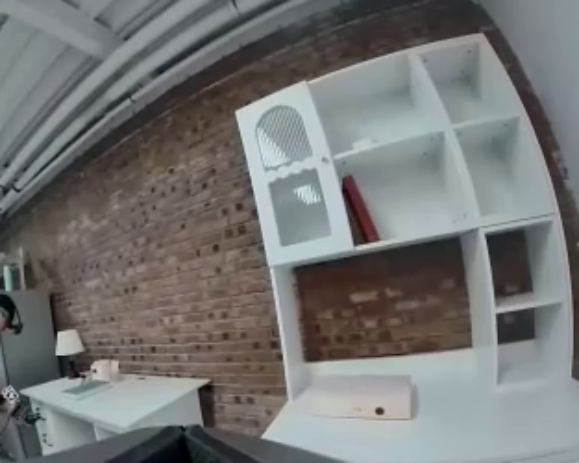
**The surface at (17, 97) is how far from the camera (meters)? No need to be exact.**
1.4

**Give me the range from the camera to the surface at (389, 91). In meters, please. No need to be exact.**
1.2

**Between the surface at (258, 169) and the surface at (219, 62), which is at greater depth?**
surface at (219, 62)

